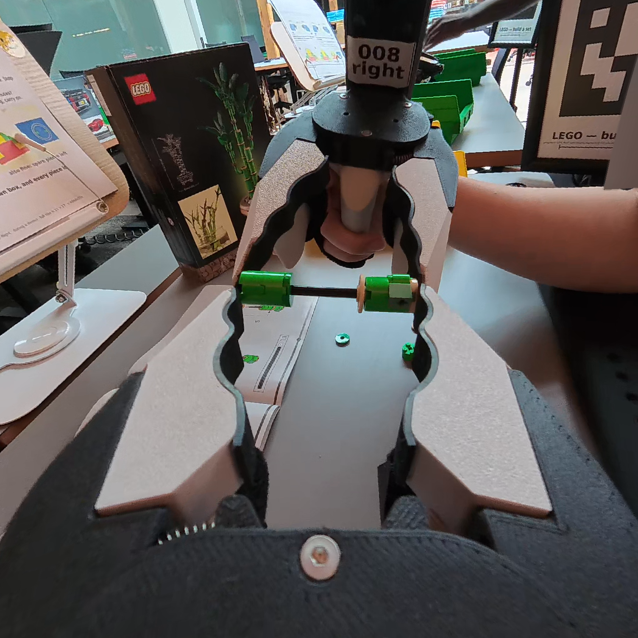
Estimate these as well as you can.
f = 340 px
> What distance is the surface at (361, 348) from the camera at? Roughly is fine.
36 centimeters
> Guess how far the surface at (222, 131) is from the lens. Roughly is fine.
46 centimeters
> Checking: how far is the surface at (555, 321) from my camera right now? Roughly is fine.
34 centimeters
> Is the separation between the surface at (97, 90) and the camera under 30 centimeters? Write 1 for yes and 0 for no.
0
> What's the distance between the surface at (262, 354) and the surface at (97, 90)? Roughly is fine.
34 centimeters
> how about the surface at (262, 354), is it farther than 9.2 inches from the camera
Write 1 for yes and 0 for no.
1
